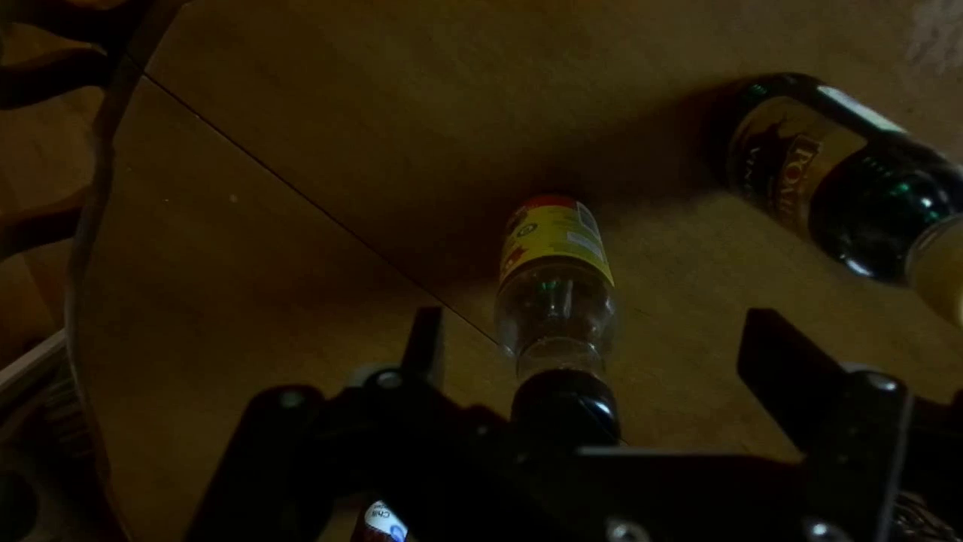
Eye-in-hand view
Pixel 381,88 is 0.0 cm above the work surface.
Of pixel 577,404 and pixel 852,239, pixel 852,239 is lower.
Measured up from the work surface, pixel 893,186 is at 16.8 cm.
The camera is 35.5 cm above the work surface.
